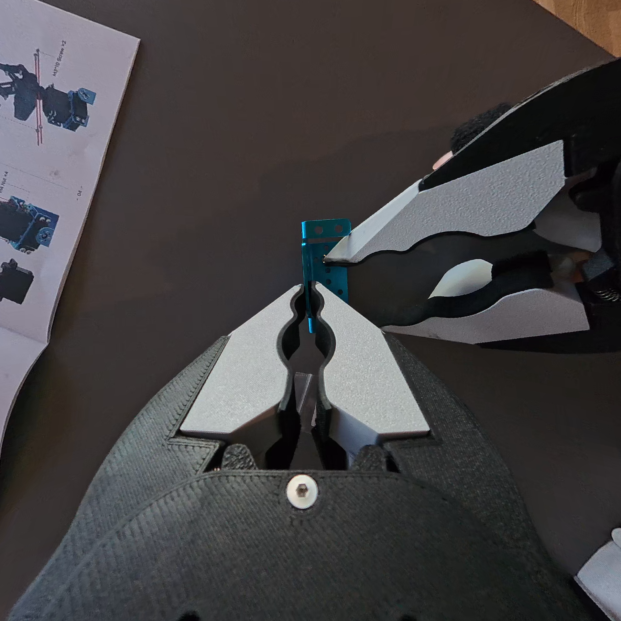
From this vantage point, how far off is the point at (535, 344)? Round it. Don't use digits.
Eleven centimetres

If I'm looking through this camera, how far away is the point at (465, 88)? Round it. Don't use digits.
Sixteen centimetres

Distance of the point at (511, 83) from the lens? Round it. Don't use digits.
Sixteen centimetres

What's the distance from my viewpoint to the point at (386, 354)? Round it. Don't use digits.
Nine centimetres

Tell me the distance from the viewpoint to the point at (34, 499). Round it. Don't use digits.
Nineteen centimetres

Tell me the distance between the camera and the point at (35, 329). Round it. Don't use digits.
Eighteen centimetres

Give me the range from the camera to the point at (229, 190). Round it. Don't use digits.
Seventeen centimetres

